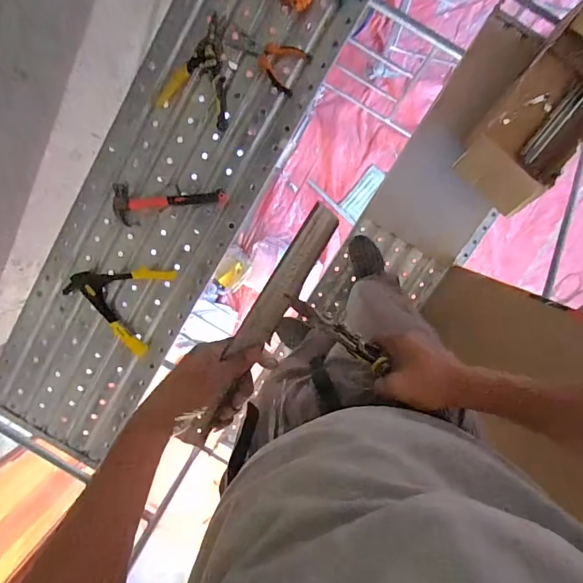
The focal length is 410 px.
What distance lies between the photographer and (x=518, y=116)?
1.24 meters

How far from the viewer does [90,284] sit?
999mm

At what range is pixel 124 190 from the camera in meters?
0.96

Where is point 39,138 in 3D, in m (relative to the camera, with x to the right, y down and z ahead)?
(-0.557, -0.340, 0.905)

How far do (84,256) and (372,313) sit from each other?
0.71m

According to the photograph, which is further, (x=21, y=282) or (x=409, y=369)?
(x=21, y=282)

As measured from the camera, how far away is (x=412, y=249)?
1.35 metres

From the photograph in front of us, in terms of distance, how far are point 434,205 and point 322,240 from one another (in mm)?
915

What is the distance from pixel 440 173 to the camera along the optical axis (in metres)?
1.25

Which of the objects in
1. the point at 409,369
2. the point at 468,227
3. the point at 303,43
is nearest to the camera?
the point at 409,369

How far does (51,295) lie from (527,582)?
1.10 meters

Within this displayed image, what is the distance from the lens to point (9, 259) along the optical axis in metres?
1.02

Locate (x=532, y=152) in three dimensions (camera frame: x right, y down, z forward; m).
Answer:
(0.736, -0.425, 1.251)

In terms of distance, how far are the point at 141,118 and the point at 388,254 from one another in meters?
0.83

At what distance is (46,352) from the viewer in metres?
1.05

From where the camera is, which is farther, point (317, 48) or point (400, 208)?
point (400, 208)

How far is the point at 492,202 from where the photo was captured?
1.23 meters

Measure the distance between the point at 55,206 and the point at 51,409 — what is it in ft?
1.75

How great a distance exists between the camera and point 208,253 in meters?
1.00

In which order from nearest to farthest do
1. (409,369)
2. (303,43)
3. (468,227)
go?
(409,369), (303,43), (468,227)

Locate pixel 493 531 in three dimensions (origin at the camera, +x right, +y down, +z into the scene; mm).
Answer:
(113, 134, 229)

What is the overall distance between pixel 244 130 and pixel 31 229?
60.6 cm

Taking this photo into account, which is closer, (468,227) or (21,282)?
(21,282)
